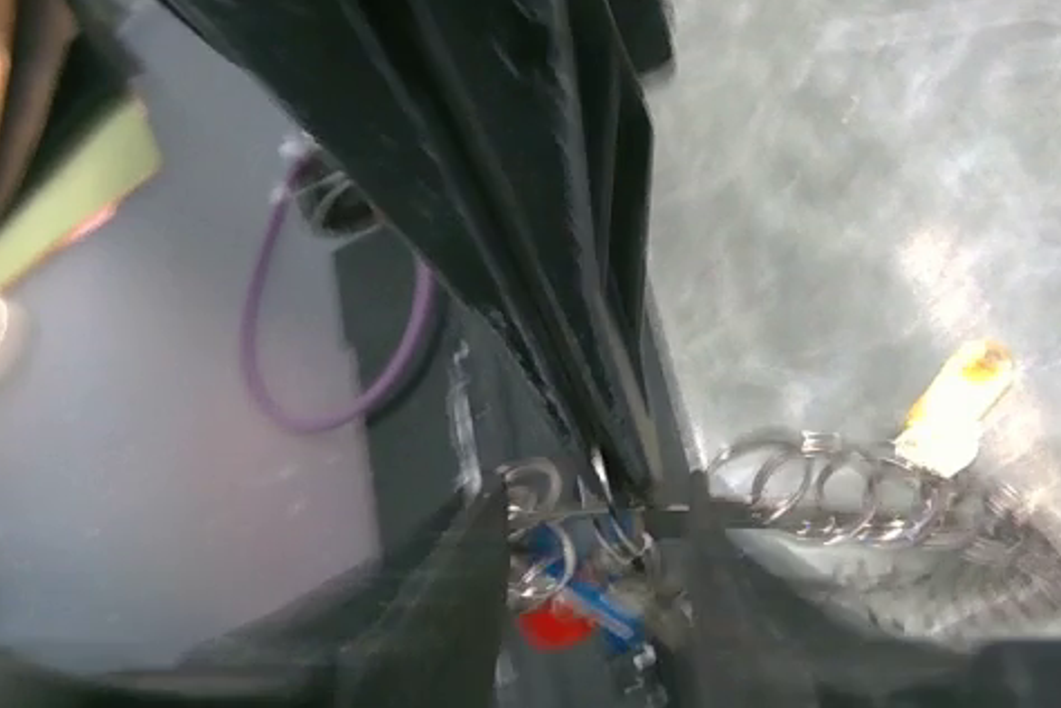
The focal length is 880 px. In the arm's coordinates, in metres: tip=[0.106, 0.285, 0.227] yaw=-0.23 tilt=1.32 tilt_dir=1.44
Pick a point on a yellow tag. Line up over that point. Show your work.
Yellow tag: at (956, 404)
Spot straight below the gripper: (611, 503)
Offset right in the picture ~ 0.064 m
Offset up in the picture ~ 0.091 m
Picture right, in the arm's axes = (cos(yaw), sin(yaw)) = (cos(-0.23), sin(-0.23)) = (0.974, -0.228)
Picture up, in the arm's axes = (-sin(yaw), cos(yaw)) = (0.228, 0.974)
Move = offset right * picture right + offset up * picture up = 0.064 * (0.974, -0.228) + 0.091 * (0.228, 0.974) = (0.083, 0.074) m
Target = tip + move = (0.106, 0.285) + (0.083, 0.074) = (0.189, 0.359) m
Distance to move = sqrt(0.083**2 + 0.074**2) = 0.111 m
Lined up before the move (within 0.02 m)? 0.111 >= 0.02, so no
